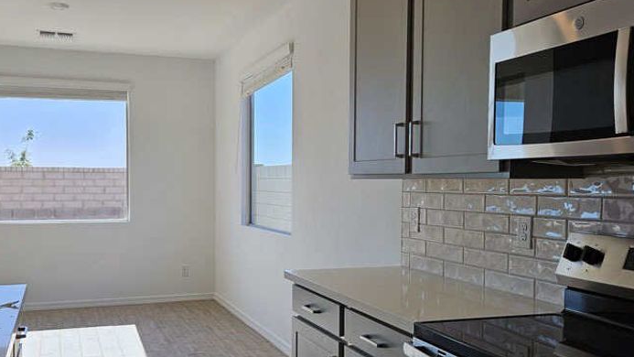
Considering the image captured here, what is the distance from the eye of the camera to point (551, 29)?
70.0 inches

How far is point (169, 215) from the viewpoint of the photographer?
6.73 m

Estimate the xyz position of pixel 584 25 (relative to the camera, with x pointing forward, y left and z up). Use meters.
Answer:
(1.67, -0.67, 0.38)

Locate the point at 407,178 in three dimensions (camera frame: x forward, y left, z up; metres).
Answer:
(2.70, -0.38, 0.00)

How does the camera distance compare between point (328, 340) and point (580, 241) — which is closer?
point (580, 241)

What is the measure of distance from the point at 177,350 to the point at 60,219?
2371 mm

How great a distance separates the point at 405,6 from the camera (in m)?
2.54

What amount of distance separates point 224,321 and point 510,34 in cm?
443

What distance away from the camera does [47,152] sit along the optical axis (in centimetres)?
626

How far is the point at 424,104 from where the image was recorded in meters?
2.41

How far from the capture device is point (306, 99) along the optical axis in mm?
4423

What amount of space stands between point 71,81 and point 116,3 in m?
1.96

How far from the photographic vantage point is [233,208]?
6205 millimetres

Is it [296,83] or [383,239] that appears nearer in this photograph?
[383,239]

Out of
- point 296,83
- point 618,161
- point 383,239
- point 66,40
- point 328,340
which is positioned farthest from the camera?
point 66,40

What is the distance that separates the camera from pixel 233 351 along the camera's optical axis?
4.78 m

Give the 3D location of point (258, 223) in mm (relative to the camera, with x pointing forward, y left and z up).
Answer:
(5770, 537, -414)

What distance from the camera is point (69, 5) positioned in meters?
4.71

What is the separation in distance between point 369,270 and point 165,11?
298 cm

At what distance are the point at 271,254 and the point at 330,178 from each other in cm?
134

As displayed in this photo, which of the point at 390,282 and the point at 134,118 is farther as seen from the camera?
the point at 134,118

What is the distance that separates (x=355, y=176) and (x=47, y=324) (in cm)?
388

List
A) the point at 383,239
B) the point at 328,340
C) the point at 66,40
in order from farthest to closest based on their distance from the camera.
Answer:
1. the point at 66,40
2. the point at 383,239
3. the point at 328,340
